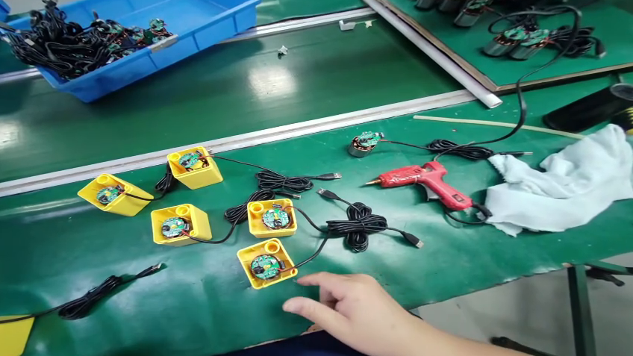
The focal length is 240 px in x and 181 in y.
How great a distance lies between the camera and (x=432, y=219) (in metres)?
0.414

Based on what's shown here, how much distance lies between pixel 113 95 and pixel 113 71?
0.084 m

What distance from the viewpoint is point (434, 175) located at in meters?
0.426

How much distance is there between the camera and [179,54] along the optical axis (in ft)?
1.719

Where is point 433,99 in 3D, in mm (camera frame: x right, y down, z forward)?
(228, -212, 558)

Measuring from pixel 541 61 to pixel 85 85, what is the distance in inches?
35.97

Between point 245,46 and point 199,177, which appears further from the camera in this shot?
point 245,46

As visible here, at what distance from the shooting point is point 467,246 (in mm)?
398

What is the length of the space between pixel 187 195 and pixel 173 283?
0.183 meters

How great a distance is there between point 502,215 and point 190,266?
0.470 meters

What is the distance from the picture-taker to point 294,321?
30.5cm

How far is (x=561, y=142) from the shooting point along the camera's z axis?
0.531 m

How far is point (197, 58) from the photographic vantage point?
57.2 centimetres

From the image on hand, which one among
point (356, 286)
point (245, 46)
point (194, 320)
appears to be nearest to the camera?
point (356, 286)

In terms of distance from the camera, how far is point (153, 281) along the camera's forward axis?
0.300 meters

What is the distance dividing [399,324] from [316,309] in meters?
0.077

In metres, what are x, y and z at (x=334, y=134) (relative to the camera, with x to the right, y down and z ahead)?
(0.029, -0.110, 0.478)

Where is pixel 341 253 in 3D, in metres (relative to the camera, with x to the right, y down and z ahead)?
(0.034, 0.153, 0.369)

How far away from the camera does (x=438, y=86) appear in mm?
640

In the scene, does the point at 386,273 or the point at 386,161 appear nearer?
the point at 386,273

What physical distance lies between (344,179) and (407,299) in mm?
246

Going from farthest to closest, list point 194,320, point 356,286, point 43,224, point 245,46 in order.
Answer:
point 245,46
point 43,224
point 194,320
point 356,286

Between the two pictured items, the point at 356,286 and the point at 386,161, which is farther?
the point at 386,161
